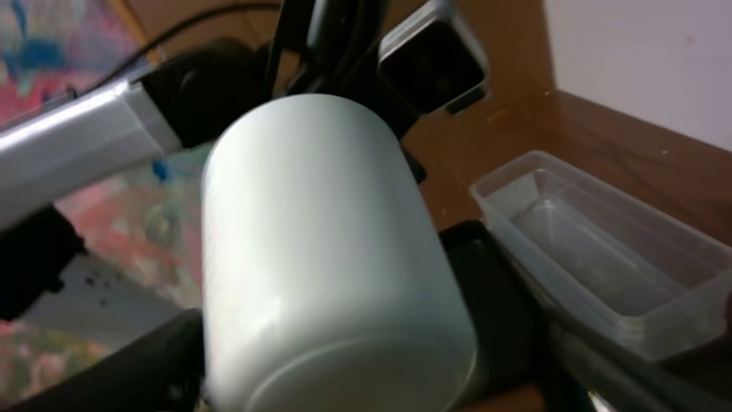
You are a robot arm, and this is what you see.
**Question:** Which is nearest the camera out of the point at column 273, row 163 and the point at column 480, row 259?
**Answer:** point at column 273, row 163

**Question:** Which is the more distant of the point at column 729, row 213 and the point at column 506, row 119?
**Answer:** point at column 506, row 119

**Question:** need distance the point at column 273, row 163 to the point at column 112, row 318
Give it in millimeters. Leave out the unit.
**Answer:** 347

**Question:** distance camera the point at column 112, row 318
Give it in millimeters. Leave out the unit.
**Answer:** 348

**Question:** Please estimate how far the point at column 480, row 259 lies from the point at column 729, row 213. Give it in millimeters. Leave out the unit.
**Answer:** 324

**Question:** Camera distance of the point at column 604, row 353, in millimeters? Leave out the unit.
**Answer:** 68

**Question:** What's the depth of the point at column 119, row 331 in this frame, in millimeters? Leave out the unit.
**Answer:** 354

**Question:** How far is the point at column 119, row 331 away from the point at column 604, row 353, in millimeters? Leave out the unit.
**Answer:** 410

